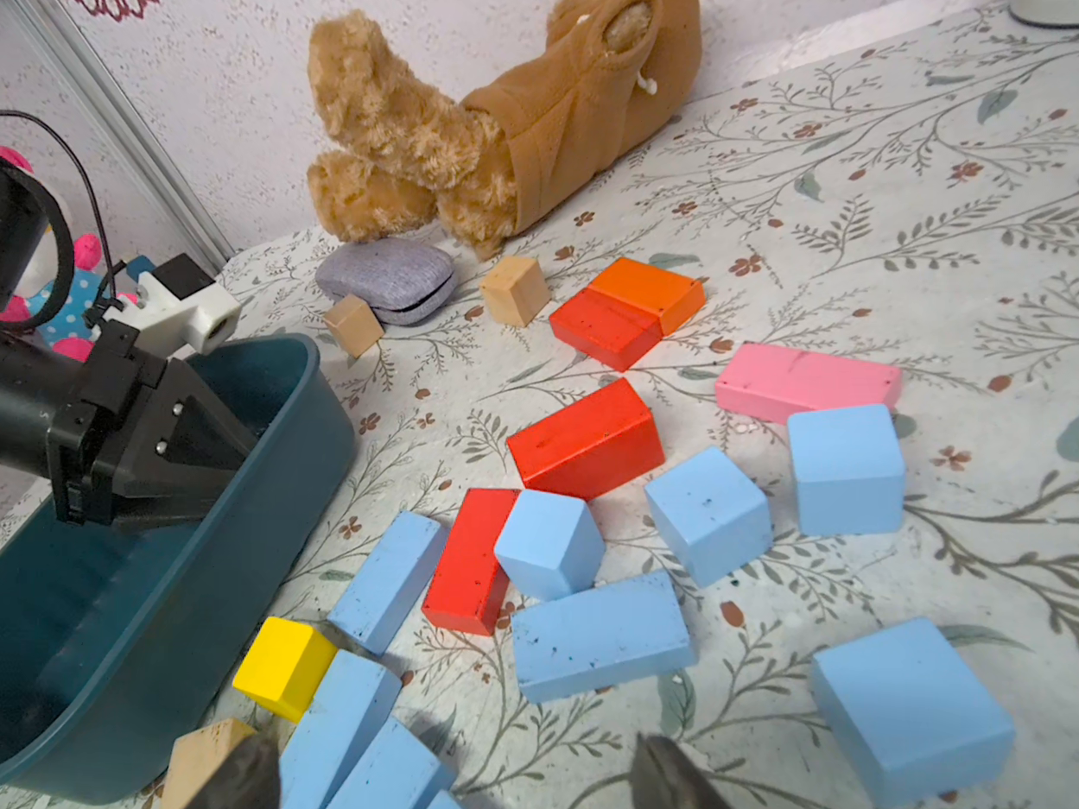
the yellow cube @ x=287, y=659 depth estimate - 24 cm
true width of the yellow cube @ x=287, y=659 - 3 cm
